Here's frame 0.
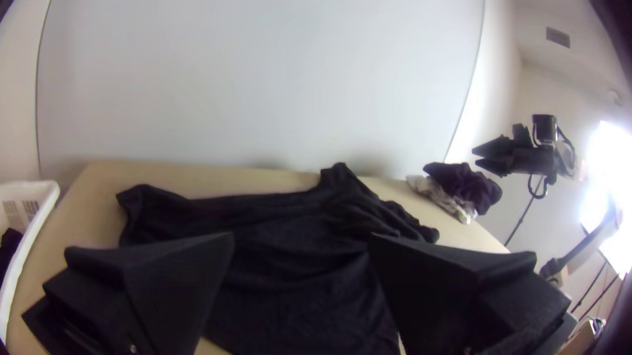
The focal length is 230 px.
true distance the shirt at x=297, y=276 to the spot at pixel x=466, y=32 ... 133 cm
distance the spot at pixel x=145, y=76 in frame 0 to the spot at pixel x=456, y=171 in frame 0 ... 101 cm
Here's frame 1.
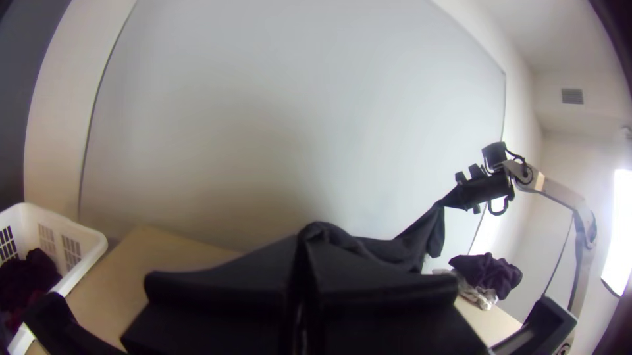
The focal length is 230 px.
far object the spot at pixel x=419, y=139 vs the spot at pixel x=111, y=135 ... The spot at pixel x=419, y=139
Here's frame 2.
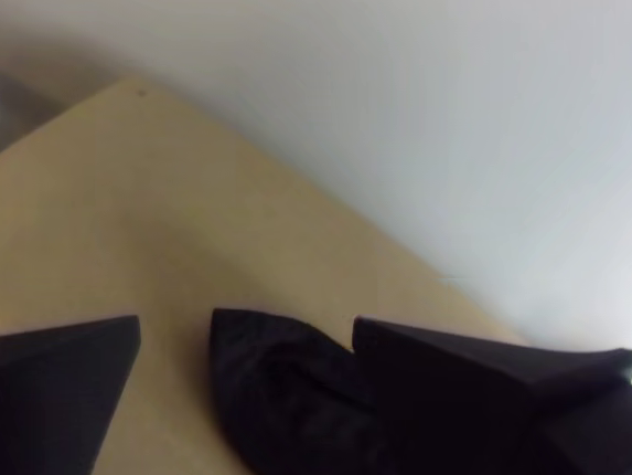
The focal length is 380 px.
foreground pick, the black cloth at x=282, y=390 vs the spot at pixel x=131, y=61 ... The black cloth at x=282, y=390
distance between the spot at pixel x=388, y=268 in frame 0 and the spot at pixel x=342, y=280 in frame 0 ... 26 cm
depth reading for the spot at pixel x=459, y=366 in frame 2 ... 7 cm
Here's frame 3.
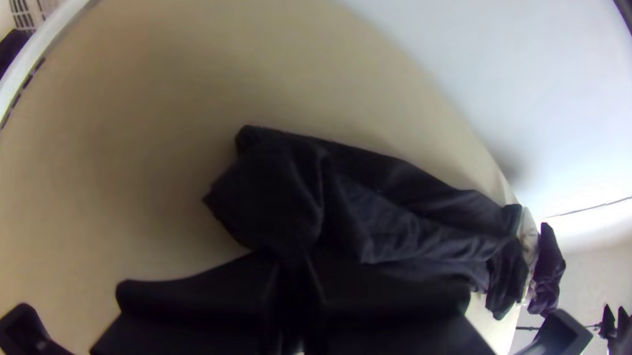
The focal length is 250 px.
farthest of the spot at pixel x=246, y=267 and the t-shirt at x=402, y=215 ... The t-shirt at x=402, y=215
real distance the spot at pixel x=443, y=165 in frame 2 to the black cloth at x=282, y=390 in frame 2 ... 37 cm
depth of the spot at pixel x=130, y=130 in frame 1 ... 58 cm
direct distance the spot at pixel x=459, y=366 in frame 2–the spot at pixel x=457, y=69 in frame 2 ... 41 cm
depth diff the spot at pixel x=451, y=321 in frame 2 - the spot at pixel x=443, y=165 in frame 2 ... -10 cm
